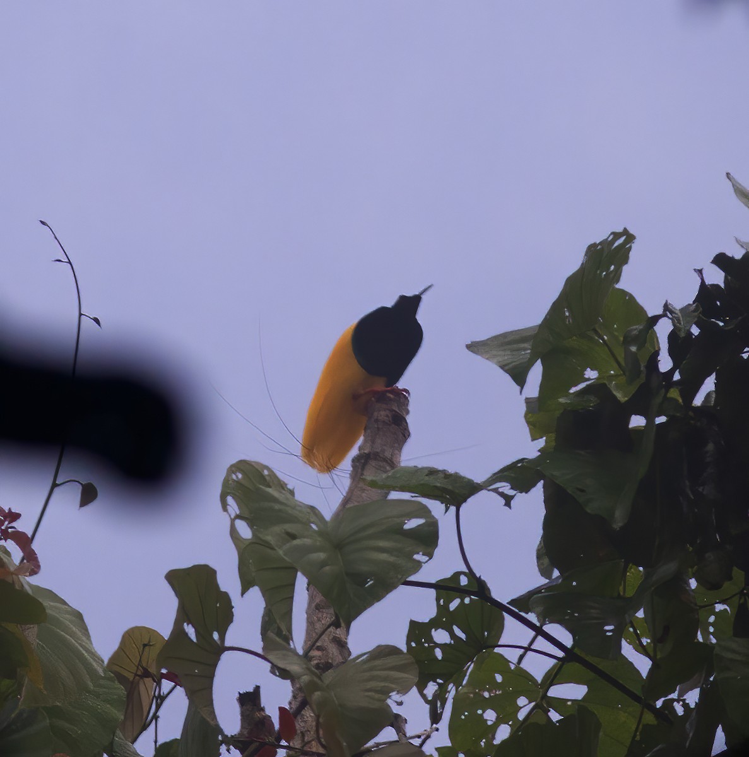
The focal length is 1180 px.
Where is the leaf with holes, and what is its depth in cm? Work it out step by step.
Position in the image: (256, 549)
Endpoints: (250, 460), (284, 634)
Apparent size = √((284 - 250)² + (634 - 460)²) = 177 px
Actual size ≈ 20.1 cm
Distance from the camera = focal length · actual size / apparent size = 1180 · 20.1 / 177 = 134.0 cm
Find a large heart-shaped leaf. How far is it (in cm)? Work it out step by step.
Position in the image: (331, 545)
Endpoints: (235, 517), (420, 565)
Apparent size = √((420 - 235)² + (565 - 517)²) = 191 px
Actual size ≈ 20.9 cm
Distance from the camera = focal length · actual size / apparent size = 1180 · 20.9 / 191 = 129.1 cm
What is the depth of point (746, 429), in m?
1.293
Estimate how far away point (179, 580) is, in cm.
134.8
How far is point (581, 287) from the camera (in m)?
1.337
